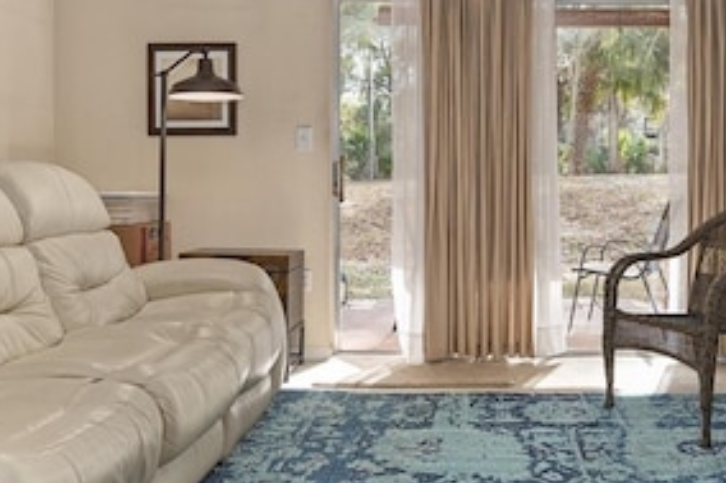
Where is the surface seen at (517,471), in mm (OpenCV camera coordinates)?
(555, 804, 2890)

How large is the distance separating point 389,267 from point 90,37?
2.17m

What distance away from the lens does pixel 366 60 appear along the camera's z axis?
4810mm

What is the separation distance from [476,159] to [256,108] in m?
1.31

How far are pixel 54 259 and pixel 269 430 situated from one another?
1072 millimetres

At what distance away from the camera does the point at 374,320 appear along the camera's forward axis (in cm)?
536

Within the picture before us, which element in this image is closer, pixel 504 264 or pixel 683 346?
pixel 683 346

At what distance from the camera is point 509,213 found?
452 centimetres

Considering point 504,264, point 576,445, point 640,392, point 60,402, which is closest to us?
point 60,402

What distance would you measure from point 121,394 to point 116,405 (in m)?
0.07

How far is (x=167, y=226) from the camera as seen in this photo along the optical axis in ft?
14.9

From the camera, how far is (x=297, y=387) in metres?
4.19

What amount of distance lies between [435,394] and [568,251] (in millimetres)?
1440

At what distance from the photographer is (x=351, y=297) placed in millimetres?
5075

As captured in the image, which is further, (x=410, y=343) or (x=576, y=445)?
(x=410, y=343)

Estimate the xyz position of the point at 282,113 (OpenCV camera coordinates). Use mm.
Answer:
(-445, -747, 4742)

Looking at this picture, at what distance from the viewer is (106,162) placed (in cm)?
491

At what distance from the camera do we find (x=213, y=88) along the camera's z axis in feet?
13.2

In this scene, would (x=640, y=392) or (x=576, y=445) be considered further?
(x=640, y=392)

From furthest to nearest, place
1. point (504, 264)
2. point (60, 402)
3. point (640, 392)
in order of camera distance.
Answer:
1. point (504, 264)
2. point (640, 392)
3. point (60, 402)

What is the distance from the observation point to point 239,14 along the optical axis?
4.72 meters

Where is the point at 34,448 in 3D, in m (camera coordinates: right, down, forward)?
(-0.67, 0.42, 1.86)

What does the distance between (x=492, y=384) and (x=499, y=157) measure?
4.13ft
